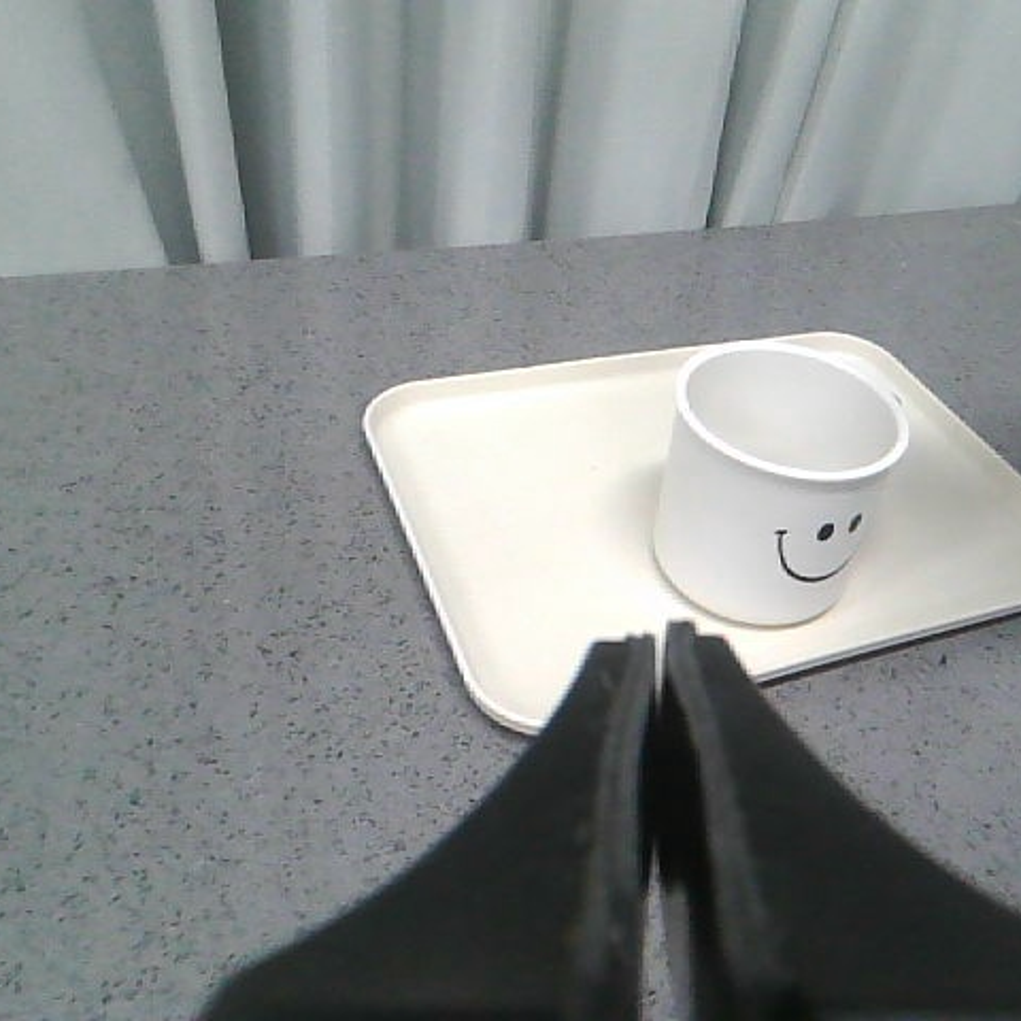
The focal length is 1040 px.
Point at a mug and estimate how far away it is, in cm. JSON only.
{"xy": [785, 441], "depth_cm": 46.0}
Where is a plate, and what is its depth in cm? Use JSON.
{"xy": [520, 473], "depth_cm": 48.6}
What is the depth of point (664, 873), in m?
0.106
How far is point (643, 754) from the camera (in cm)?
9.9
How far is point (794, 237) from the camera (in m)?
0.744
